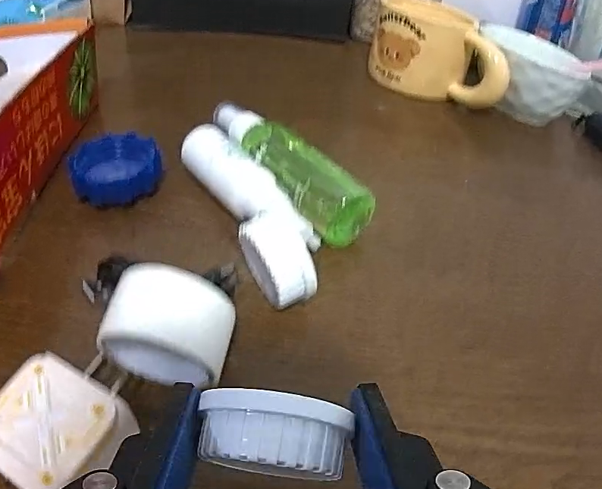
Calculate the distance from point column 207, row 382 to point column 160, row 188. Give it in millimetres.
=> 144 mm
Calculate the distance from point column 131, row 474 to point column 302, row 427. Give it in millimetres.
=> 38 mm
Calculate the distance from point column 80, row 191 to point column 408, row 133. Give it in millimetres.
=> 237 mm
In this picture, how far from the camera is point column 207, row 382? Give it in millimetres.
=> 149 mm
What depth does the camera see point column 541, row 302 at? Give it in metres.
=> 0.226 m
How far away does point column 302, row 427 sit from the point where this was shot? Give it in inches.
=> 3.8 in
